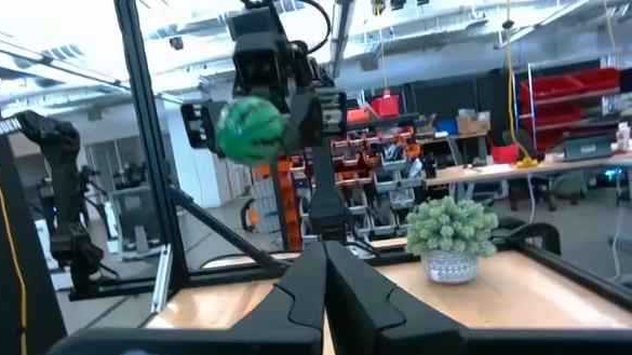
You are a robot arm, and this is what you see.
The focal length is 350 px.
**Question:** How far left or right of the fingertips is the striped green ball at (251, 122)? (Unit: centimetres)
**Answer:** Looks like 4.3 centimetres to the left.

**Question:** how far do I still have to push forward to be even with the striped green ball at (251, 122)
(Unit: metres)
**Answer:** Still 0.211 metres.

